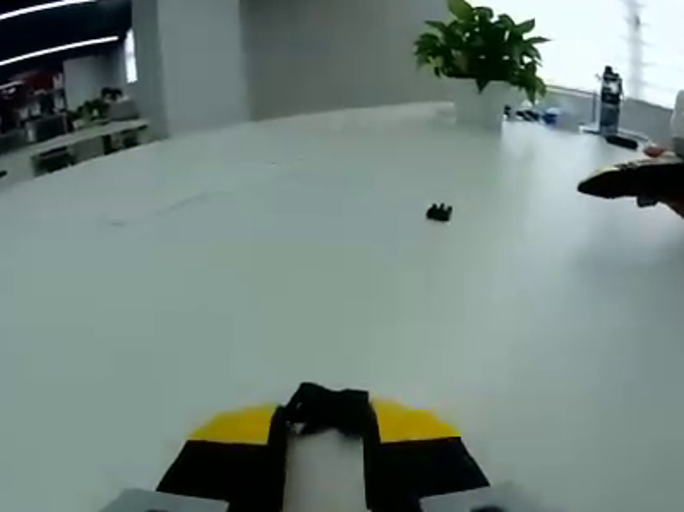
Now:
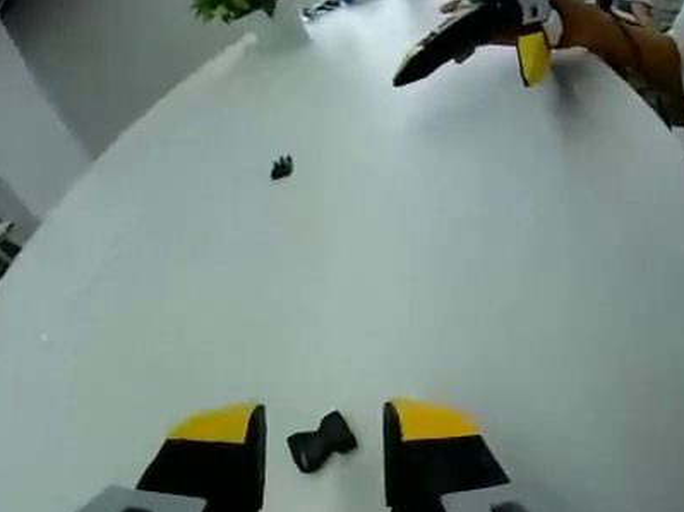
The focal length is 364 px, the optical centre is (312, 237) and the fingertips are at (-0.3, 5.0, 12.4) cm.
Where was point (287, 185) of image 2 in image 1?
[433, 228]
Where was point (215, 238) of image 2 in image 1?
[333, 234]
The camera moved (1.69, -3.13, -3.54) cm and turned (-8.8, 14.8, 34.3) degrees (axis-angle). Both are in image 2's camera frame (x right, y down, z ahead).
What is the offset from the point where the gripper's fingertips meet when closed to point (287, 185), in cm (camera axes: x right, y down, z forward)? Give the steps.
Match in image 1: (433, 228)
Lens distortion: small
Without the rotation = (433, 228) rotated by (8.8, -14.8, -34.3) degrees = (300, 137)
Shift in y = 137 - 185 = -48 px
Pixels from centre = 137 - 237 = -100 px
Depth = (focal length · move down - pixels from centre · move ahead) / shift = (364 · (-3.13) - (-100) · (-3.54)) / (-48) = (-1139.32 - 354) / (-48) = -1493.32 / (-48) = 31.1 cm
Right of the camera = (x - centre x) · depth / focal length = (287 - 312) · 31.1 / 364 = -2.1 cm
Down from the camera = (y - centre y) · depth / focal length = (185 - 237) · 31.1 / 364 = -4.4 cm
From the fingertips = (right, down, depth) - fingertips = (-2.1, -4.4, 31.1) - (-0.3, 5.0, 12.4) = (-1.8, -9.4, 18.7) cm
Between the fingers? no
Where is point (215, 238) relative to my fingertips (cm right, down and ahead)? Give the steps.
Match in image 1: (333, 234)
Lens distortion: small
Without the rotation = (333, 234) rotated by (8.8, -14.8, -34.3) degrees = (221, 196)
Shift in y = 196 - 238 = -42 px
Pixels from centre = 196 - 237 = -41 px
Depth = (focal length · move down - pixels from centre · move ahead) / shift = (364 · (-3.13) - (-41) · (-3.54)) / (-42) = (-1139.32 - 145.14) / (-42) = -1284.46 / (-42) = 30.6 cm
Right of the camera ≈ -8.4 cm
Down from the camera ≈ 0.1 cm
From the fingertips = (right, down, depth) - fingertips = (-8.4, 0.1, 30.6) - (-0.3, 5.0, 12.4) = (-8.1, -4.9, 18.2) cm
Between the fingers? no
